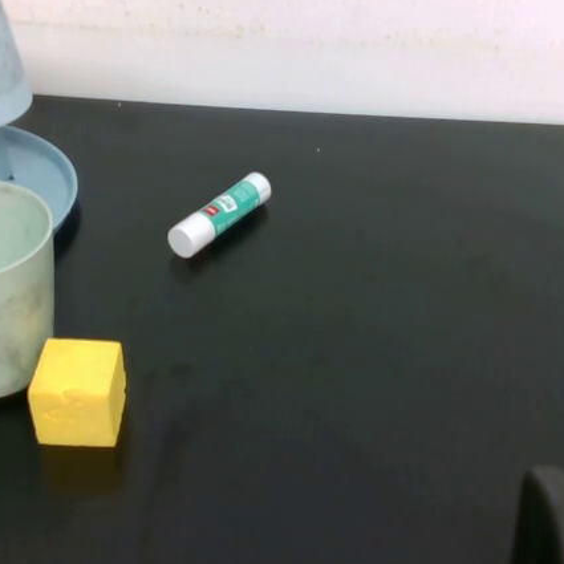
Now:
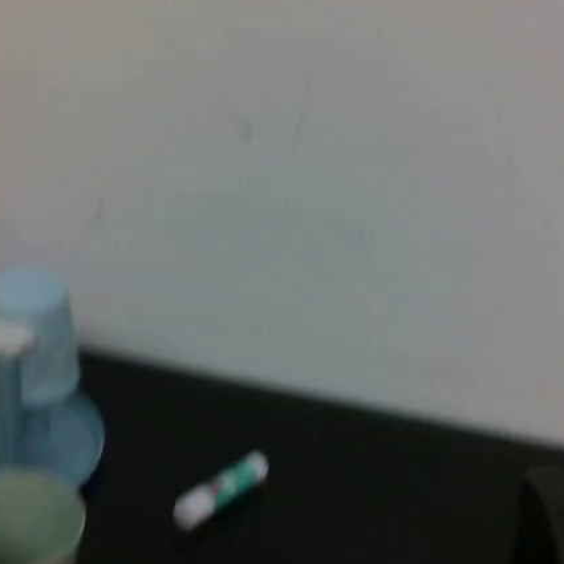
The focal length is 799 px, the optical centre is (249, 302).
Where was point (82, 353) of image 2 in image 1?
[39, 94]
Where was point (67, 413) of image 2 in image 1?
[31, 157]
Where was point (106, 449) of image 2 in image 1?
[81, 186]
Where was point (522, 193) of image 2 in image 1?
out of view
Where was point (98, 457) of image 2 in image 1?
[72, 193]
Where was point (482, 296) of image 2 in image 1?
out of view
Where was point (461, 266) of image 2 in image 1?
out of view
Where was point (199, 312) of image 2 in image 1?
[169, 28]
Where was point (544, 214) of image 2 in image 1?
out of view
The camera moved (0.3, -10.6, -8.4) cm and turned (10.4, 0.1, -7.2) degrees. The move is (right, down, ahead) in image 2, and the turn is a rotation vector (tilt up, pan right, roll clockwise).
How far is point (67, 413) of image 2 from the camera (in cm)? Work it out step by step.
Match in image 1: (31, 157)
Lens distortion: small
Corrected for the turn = (31, 157) rotated by (-10.4, -0.1, 7.2) degrees = (44, 278)
Disparity in y = 278 - 413 = -135 px
Pixels from centre = 278 - 302 = -24 px
Depth = (focal length · move down - pixels from centre · move ahead) / disparity = (799 · (-10.6) - (-24) · (-8.4)) / (-135) = (-8469.4 - 201.6) / (-135) = -8671 / (-135) = 64.2 cm
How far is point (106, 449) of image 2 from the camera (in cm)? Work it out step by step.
Match in image 1: (81, 186)
Lens distortion: small
Corrected for the turn = (81, 186) rotated by (-10.4, -0.1, 7.2) degrees = (88, 312)
Disparity in y = 312 - 449 = -137 px
Pixels from centre = 312 - 302 = 10 px
Depth = (focal length · move down - pixels from centre · move ahead) / disparity = (799 · (-10.6) - 10 · (-8.4)) / (-137) = (-8469.4 - (-84)) / (-137) = -8385.4 / (-137) = 61.2 cm
